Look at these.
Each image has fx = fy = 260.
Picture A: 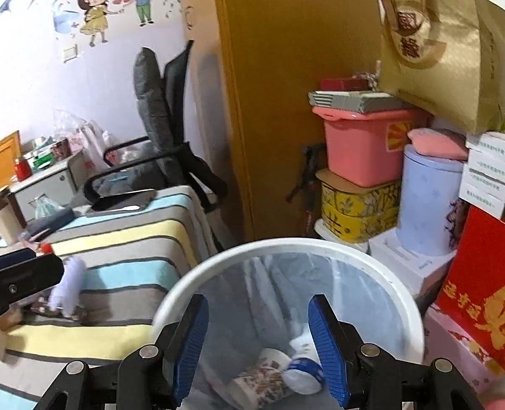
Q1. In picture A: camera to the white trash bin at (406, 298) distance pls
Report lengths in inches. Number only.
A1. 7.5

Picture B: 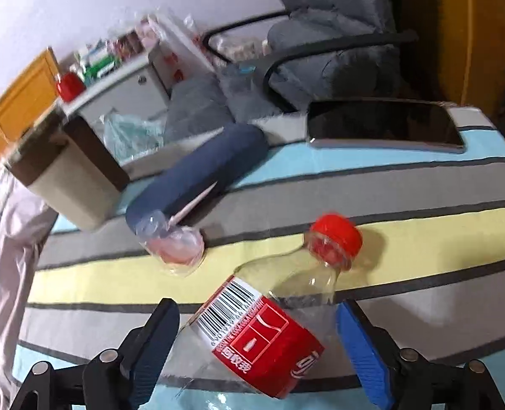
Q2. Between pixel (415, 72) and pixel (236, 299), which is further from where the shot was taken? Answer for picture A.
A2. pixel (415, 72)

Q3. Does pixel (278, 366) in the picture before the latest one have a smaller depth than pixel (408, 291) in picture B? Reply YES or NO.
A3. NO

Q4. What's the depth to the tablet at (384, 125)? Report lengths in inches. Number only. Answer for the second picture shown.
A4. 8.1

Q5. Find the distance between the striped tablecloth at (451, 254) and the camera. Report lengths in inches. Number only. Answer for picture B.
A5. 4.8

